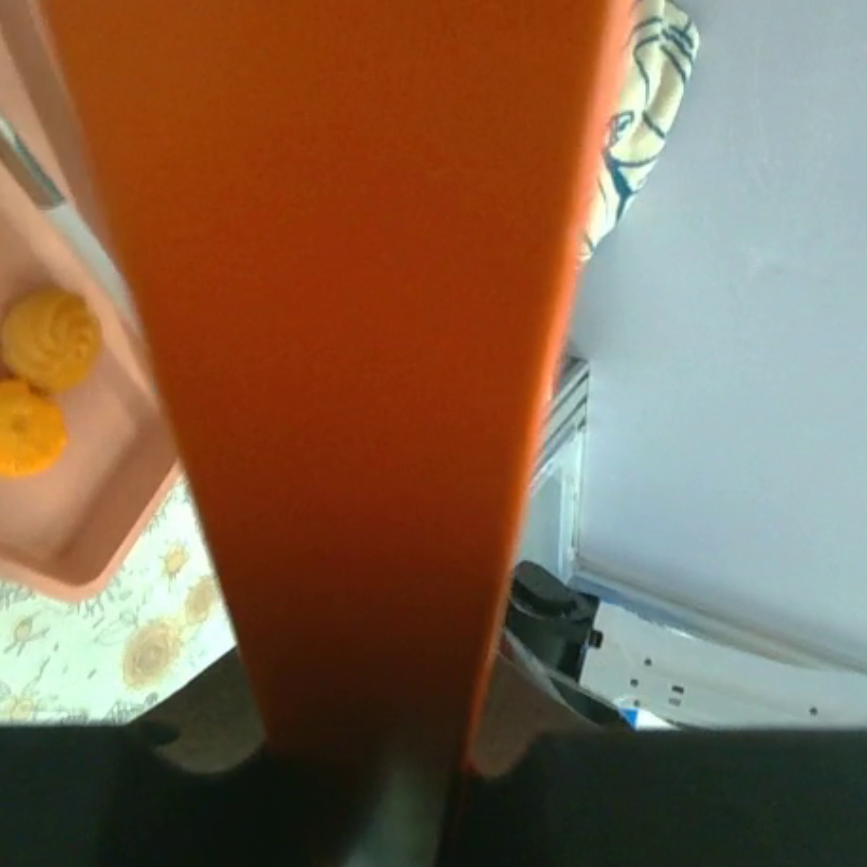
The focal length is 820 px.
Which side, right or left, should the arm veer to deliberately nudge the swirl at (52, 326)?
Left
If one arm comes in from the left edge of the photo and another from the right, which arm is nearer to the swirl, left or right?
Left
